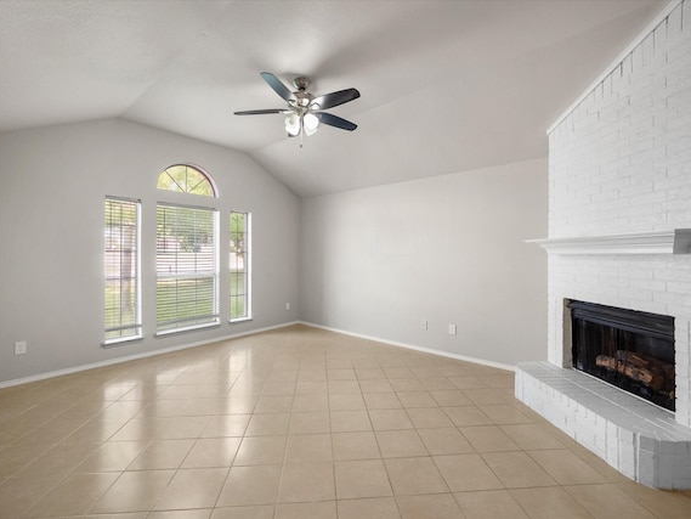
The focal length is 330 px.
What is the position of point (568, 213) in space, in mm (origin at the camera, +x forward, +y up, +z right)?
(3104, 433, 2100)

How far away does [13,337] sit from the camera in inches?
134

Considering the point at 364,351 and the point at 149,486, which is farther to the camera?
the point at 364,351

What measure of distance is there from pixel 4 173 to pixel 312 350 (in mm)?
4073

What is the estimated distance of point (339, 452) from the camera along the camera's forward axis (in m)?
2.30

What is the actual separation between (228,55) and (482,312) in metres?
3.98

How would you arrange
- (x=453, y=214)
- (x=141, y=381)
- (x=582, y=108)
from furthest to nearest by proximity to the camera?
(x=453, y=214) > (x=141, y=381) > (x=582, y=108)

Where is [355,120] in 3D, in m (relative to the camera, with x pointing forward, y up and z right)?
(4.08, 1.73, 0.12)

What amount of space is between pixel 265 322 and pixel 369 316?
1974 mm

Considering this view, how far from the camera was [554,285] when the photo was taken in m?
3.27

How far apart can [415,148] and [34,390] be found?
503 cm

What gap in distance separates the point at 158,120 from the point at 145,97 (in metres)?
0.66

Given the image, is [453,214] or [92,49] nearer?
[92,49]

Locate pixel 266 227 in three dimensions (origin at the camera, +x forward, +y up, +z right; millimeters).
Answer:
(6071, 586, -1471)

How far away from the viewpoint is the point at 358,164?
5035mm

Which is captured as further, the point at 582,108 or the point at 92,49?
the point at 582,108

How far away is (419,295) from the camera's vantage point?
16.2 ft

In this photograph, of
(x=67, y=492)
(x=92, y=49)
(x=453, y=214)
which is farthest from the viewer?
(x=453, y=214)

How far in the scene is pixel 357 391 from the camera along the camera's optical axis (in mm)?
3375

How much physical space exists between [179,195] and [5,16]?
3.16 m

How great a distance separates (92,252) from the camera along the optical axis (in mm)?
3944

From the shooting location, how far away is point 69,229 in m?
3.76

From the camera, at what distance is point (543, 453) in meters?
2.31
